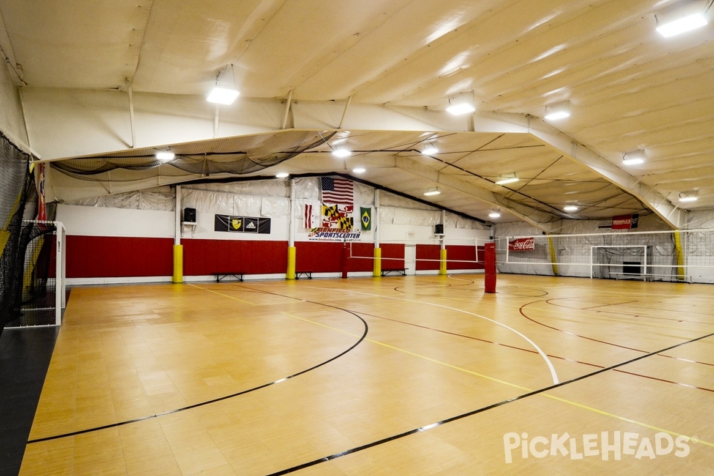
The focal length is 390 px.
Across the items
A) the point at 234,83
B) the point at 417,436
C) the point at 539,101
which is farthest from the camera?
the point at 539,101

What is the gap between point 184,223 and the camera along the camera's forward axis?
626 inches

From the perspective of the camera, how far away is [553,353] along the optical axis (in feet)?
17.2

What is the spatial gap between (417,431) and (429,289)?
471 inches

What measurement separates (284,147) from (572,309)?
873 centimetres

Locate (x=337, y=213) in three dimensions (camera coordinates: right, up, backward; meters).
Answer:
(-1.03, 1.24, -20.06)

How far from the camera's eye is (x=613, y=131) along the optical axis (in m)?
11.0

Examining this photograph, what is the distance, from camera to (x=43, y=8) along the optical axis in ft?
14.1

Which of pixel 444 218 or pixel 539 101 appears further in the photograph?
pixel 444 218

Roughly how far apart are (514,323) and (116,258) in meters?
14.2

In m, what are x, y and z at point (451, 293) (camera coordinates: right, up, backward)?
(3.12, -1.85, -12.89)

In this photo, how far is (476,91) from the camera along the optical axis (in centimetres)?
881

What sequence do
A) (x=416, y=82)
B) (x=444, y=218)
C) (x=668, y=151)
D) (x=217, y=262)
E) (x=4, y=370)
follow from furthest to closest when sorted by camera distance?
(x=444, y=218) → (x=217, y=262) → (x=668, y=151) → (x=416, y=82) → (x=4, y=370)

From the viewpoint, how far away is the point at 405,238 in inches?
901

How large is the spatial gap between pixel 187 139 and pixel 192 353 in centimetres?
490

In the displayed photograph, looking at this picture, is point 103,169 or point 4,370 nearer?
point 4,370

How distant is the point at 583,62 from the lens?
24.2 ft

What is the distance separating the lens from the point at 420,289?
14404 mm

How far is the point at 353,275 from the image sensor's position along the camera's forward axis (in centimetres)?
2076

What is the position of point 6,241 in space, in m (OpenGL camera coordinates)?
(-4.02, -0.04, -4.46)

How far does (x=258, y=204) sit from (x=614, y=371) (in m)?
15.6

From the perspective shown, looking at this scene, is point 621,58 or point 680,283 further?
point 680,283

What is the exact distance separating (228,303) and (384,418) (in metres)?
7.60
